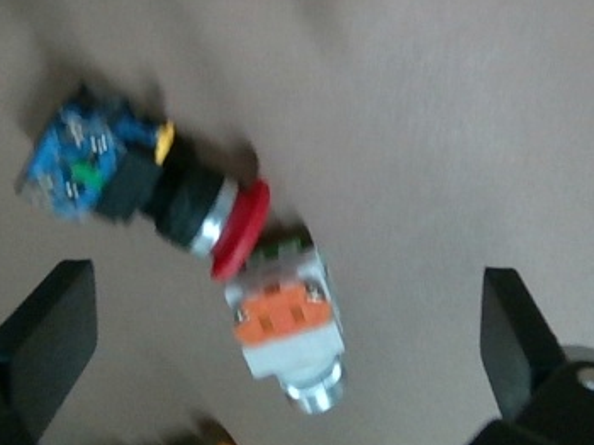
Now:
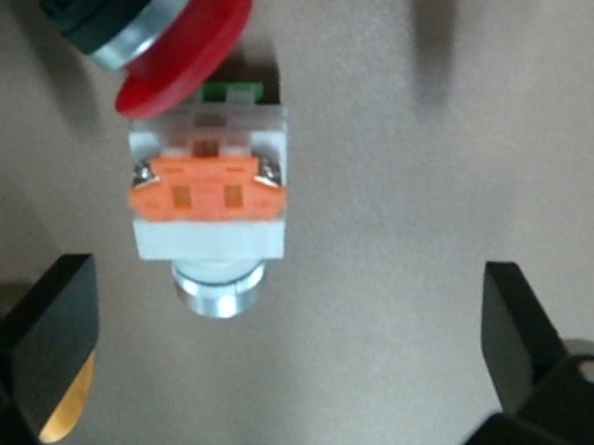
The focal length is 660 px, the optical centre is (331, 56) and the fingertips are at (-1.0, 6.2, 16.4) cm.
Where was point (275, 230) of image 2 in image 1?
[332, 330]
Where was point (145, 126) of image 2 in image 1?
[232, 285]
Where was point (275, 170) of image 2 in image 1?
[319, 291]
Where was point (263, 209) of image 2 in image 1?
[319, 318]
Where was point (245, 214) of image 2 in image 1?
[308, 325]
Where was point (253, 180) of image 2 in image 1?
[306, 301]
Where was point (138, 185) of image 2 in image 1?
[238, 326]
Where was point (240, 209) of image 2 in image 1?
[304, 322]
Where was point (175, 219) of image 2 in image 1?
[267, 342]
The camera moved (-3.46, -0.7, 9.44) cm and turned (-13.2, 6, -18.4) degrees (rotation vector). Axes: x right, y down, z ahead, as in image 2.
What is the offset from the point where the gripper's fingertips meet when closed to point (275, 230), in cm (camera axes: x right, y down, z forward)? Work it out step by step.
In image 1: (332, 330)
Lens distortion: small
Without the rotation = (332, 330) rotated by (13.2, -6, 18.4) degrees = (207, 146)
Disparity in y = 146 - 230 = -84 px
Pixels from centre = 146 - 56 = 90 px
Depth = (focal length · move down - pixels from centre · move ahead) / disparity = (660 · (-0.7) - 90 · 9.44) / (-84) = (-462 - 849.6) / (-84) = -1311.6 / (-84) = 15.6 cm
Right of the camera = (x - centre x) · depth / focal length = (275 - 331) · 15.6 / 660 = -1.3 cm
Down from the camera = (y - centre y) · depth / focal length = (230 - 56) · 15.6 / 660 = 4.1 cm
From the fingertips = (right, down, depth) - fingertips = (-1.3, 4.1, 15.6) - (-1.0, 6.2, 16.4) = (-0.3, -2.1, -0.8) cm
If I closed now, would that point be between the fingertips? no
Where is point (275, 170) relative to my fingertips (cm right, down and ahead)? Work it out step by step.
In image 1: (319, 291)
Lens distortion: small
Without the rotation = (319, 291) rotated by (13.2, -6, 18.4) degrees = (205, 108)
Disparity in x = 205 - 275 = -70 px
Pixels from centre = 205 - 331 = -126 px
Depth = (focal length · move right - pixels from centre · move ahead) / disparity = (660 · (-3.46) - (-126) · 9.44) / (-70) = (-2283.6 - (-1189.44)) / (-70) = -1094.16 / (-70) = 15.6 cm
Right of the camera = (x - centre x) · depth / focal length = (275 - 331) · 15.6 / 660 = -1.3 cm
Down from the camera = (y - centre y) · depth / focal length = (170 - 56) · 15.6 / 660 = 2.7 cm
From the fingertips = (right, down, depth) - fingertips = (-1.3, 2.7, 15.6) - (-1.0, 6.2, 16.4) = (-0.3, -3.5, -0.8) cm
If I closed now, would that point be between the fingertips? no
